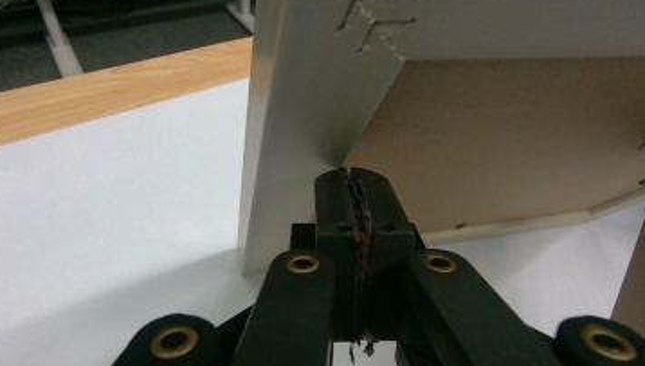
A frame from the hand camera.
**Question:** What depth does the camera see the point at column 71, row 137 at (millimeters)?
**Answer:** About 275 mm.

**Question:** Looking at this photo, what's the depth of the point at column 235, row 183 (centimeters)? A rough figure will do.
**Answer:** About 27 cm.

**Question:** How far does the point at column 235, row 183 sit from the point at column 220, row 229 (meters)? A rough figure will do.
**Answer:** About 0.04 m.

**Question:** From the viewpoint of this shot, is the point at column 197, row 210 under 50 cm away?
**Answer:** Yes.

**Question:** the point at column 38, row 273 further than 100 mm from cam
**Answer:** Yes.

